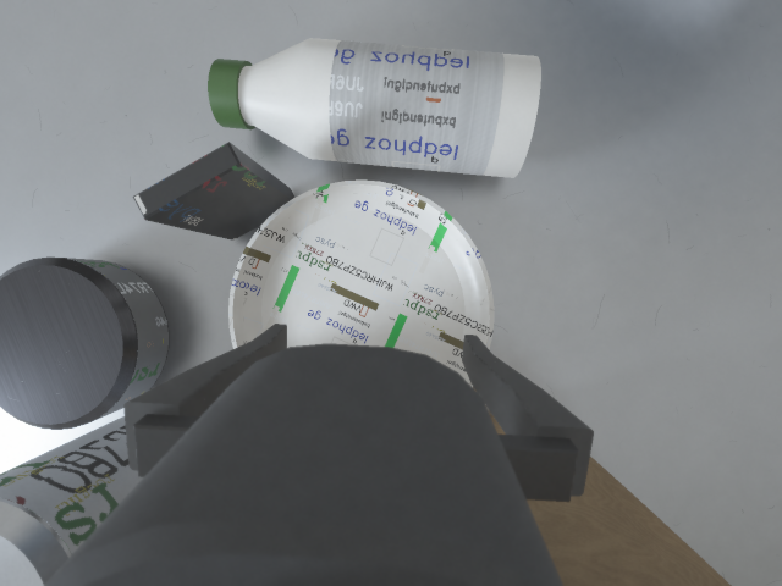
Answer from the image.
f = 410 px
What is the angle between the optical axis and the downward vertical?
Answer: ~3 degrees
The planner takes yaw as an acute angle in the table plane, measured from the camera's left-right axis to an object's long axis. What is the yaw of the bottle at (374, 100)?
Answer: ~6 degrees
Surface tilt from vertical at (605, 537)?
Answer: ~1 degree
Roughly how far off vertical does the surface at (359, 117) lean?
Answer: ~58 degrees
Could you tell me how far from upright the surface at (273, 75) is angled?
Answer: ~65 degrees
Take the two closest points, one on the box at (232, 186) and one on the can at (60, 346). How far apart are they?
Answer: ~5.1 cm
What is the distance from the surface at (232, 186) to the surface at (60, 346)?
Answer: ~12.3 cm
